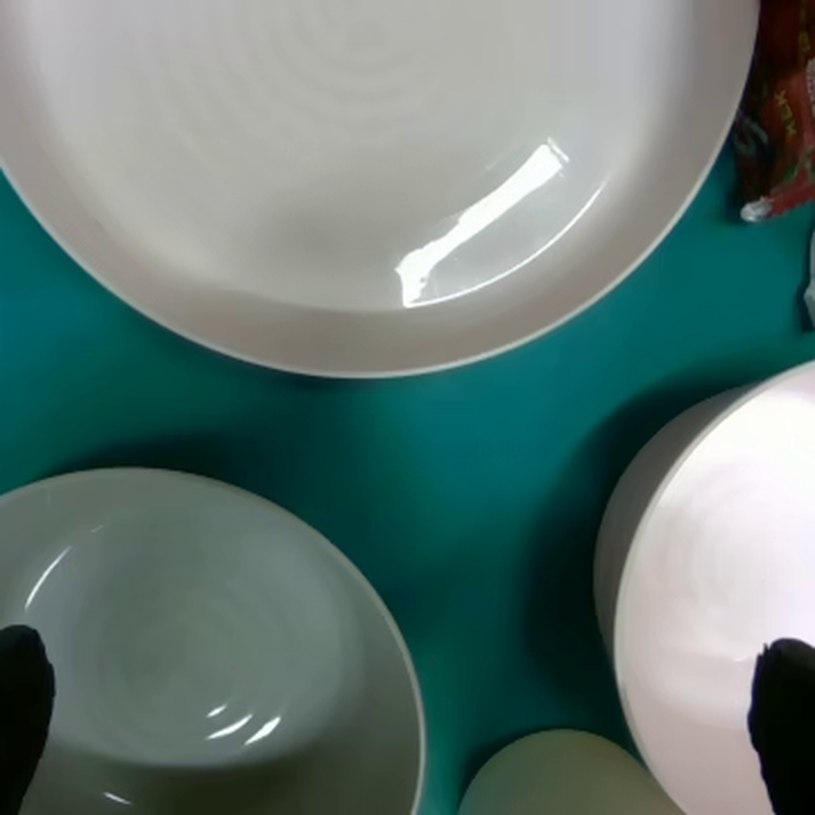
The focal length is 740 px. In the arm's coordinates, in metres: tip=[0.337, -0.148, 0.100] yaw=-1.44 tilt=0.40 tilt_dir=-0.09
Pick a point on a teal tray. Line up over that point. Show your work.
Teal tray: pixel (451, 467)
Going straight down, the gripper lands at: (367, 512)
Offset right in the image ≈ 0.022 m
Offset up in the image ≈ 0.012 m
Image right, in the arm's axes = (cos(yaw), sin(yaw)) = (cos(-1.44), sin(-1.44)) = (0.130, -0.991)
Image up, in the arm's axes = (-sin(yaw), cos(yaw)) = (0.991, 0.130)
Move = offset right * image right + offset up * image up = 0.022 * (0.130, -0.991) + 0.012 * (0.991, 0.130) = (0.015, -0.020) m
New position = tip + move = (0.337, -0.148) + (0.015, -0.020) = (0.352, -0.168) m
Distance to move = sqrt(0.015^2 + (-0.020)^2) = 0.025 m
Lined up to begin with (within 0.02 m)? 0.025 >= 0.02, so no
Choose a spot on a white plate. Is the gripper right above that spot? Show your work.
White plate: pixel (361, 182)
Going straight down, the gripper lands at: (367, 512)
Offset right in the image ≈ -0.002 m
Offset up in the image ≈ 0.086 m
Image right, in the arm's axes = (cos(yaw), sin(yaw)) = (cos(-1.44), sin(-1.44)) = (0.130, -0.991)
Image up, in the arm's axes = (-sin(yaw), cos(yaw)) = (0.991, 0.130)
Move = offset right * image right + offset up * image up = -0.002 * (0.130, -0.991) + 0.086 * (0.991, 0.130) = (0.085, 0.013) m
New position = tip + move = (0.337, -0.148) + (0.085, 0.013) = (0.422, -0.135) m
Distance to move = sqrt(0.085^2 + 0.013^2) = 0.086 m
Lined up (within 0.02 m)? 0.086 >= 0.02, so no
